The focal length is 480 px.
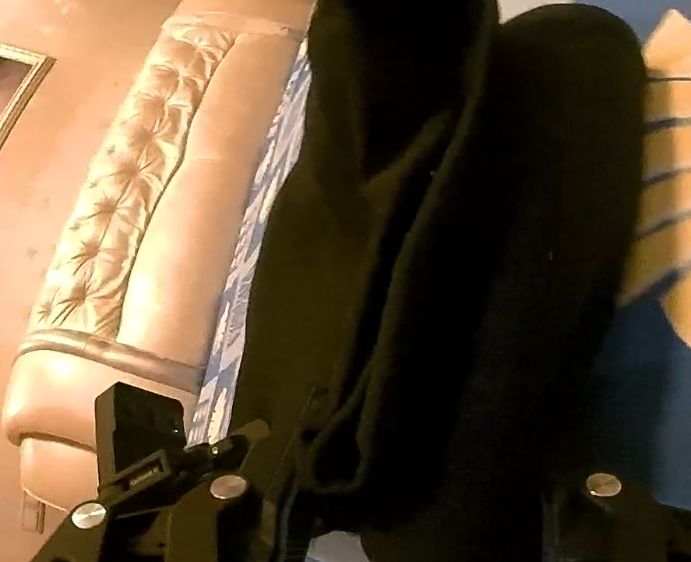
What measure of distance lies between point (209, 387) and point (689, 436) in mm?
1069

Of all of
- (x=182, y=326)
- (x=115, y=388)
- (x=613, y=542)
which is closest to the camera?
(x=613, y=542)

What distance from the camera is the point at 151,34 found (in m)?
1.80

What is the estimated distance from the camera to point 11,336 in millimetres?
1322

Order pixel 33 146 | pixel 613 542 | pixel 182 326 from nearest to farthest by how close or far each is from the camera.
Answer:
pixel 613 542, pixel 182 326, pixel 33 146

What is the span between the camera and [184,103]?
58.70 inches

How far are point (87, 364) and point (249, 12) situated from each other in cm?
138.2

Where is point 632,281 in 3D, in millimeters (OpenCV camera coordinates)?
(74, 0, 107)

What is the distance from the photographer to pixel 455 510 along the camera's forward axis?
0.10m

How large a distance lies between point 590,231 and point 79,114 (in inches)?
78.50

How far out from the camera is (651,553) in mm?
52

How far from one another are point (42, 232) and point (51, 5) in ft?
3.93

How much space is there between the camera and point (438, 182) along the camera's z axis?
0.313 feet

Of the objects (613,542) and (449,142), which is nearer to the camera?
(613,542)

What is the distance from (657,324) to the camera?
97 mm

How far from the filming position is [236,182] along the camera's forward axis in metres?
1.39

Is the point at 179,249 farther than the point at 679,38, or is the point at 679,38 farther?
the point at 179,249

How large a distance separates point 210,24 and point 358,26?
6.061 feet

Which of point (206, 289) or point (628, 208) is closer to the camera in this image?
point (628, 208)

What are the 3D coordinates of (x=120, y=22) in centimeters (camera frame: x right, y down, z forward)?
(-107.1, -114.2, 177.4)

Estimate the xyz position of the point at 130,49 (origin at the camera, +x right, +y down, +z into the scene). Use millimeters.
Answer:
(-969, -978, 1752)

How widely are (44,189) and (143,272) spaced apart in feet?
2.27

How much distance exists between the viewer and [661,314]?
9.6 cm
